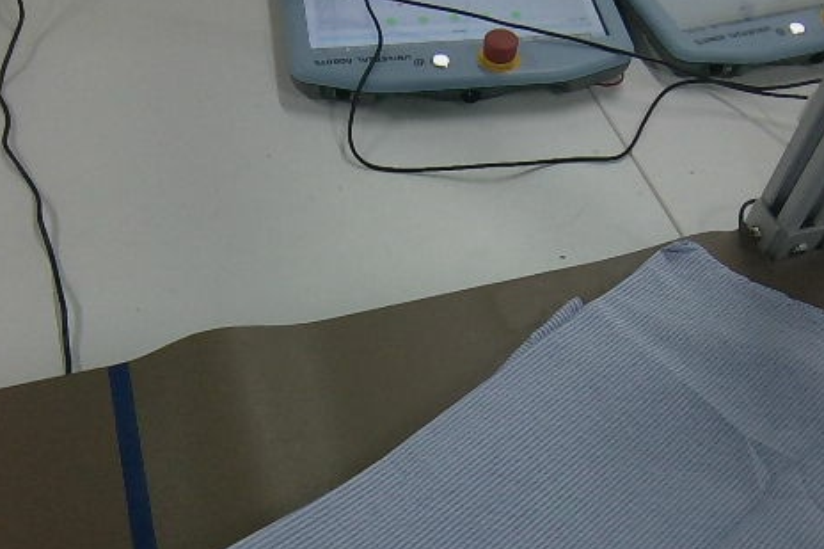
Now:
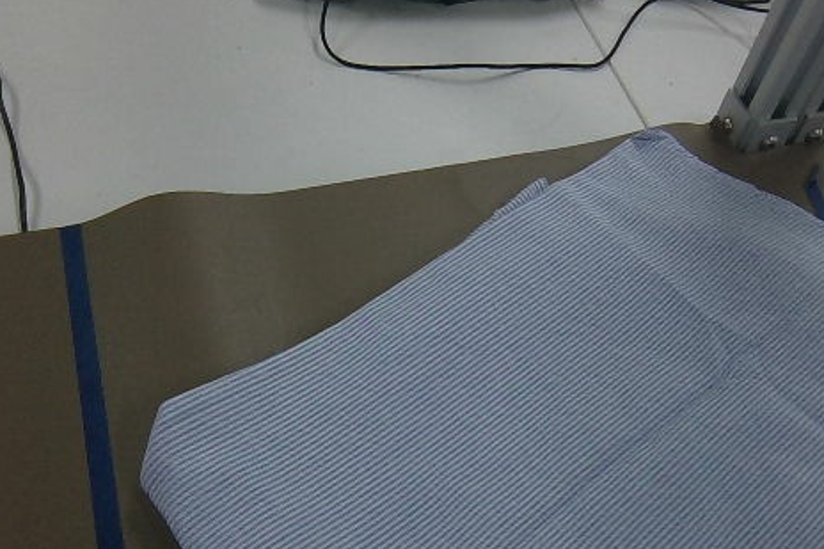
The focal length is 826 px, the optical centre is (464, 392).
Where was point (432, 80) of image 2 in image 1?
[458, 180]
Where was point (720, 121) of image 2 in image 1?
[748, 229]
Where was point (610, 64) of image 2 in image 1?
[631, 155]
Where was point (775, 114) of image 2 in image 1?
[804, 224]
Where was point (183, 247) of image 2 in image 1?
[229, 383]
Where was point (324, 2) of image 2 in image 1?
[350, 107]
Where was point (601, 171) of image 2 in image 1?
[634, 287]
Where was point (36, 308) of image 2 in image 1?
[89, 452]
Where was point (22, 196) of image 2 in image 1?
[64, 317]
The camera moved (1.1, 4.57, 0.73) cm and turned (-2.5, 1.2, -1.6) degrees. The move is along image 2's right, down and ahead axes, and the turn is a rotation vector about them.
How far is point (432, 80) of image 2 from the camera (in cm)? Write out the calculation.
Match in image 1: (458, 180)
Lens distortion: small
Without the rotation = (458, 180) rotated by (2.5, -1.2, 1.6) degrees = (447, 141)
Shift in y = 141 - 80 = 61 px
Pixels from centre = 141 - 392 = -251 px
Depth = (focal length × move down - pixels from centre × move ahead) / shift = (826 × 4.57 - (-251) × 0.73) / 61 = (3774.82 - (-183.23)) / 61 = 3958.05 / 61 = 64.9 cm
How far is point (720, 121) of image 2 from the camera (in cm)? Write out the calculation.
Match in image 1: (748, 229)
Lens distortion: small
Without the rotation = (748, 229) rotated by (2.5, -1.2, 1.6) degrees = (736, 200)
Shift in y = 200 - 121 = 79 px
Pixels from centre = 200 - 392 = -192 px
Depth = (focal length × move down - pixels from centre × move ahead) / shift = (826 × 4.57 - (-192) × 0.73) / 79 = (3774.82 - (-140.16)) / 79 = 3914.98 / 79 = 49.6 cm
